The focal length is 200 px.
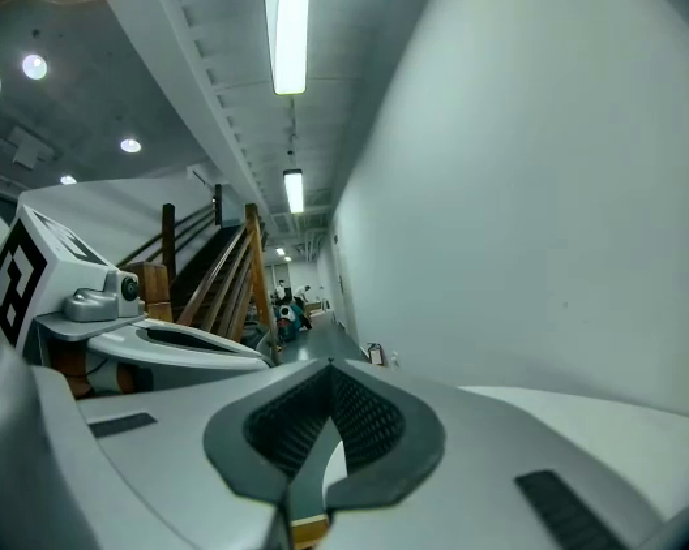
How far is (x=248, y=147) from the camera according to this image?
5.461 feet

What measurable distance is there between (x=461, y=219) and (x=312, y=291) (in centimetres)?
426.5

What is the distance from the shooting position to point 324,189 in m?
2.98

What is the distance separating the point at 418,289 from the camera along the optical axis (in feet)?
3.68

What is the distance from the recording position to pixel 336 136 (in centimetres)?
179.2

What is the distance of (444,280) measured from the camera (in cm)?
88.0

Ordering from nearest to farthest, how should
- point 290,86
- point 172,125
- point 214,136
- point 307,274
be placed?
point 290,86 < point 214,136 < point 172,125 < point 307,274

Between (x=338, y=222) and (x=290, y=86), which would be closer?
(x=290, y=86)

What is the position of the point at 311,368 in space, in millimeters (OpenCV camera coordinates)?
(-17, 49, 98)

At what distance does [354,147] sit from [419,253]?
129.6 centimetres

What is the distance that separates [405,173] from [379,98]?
620 mm

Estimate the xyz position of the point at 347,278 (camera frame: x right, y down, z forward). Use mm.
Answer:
(49, 49, 2929)

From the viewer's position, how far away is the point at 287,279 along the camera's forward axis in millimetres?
4698

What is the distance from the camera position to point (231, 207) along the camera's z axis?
14.017ft

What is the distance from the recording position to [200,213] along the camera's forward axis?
332.3cm

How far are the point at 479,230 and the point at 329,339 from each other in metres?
3.27

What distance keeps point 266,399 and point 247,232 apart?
2807 mm

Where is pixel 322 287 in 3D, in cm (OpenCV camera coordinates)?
(-51.7, 30.0, 469.8)

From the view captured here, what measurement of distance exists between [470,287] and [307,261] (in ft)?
14.13

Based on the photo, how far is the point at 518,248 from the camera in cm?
48.6

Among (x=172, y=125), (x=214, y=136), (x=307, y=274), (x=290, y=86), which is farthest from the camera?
(x=307, y=274)

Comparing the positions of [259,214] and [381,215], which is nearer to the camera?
[381,215]

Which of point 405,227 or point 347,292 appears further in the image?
point 347,292
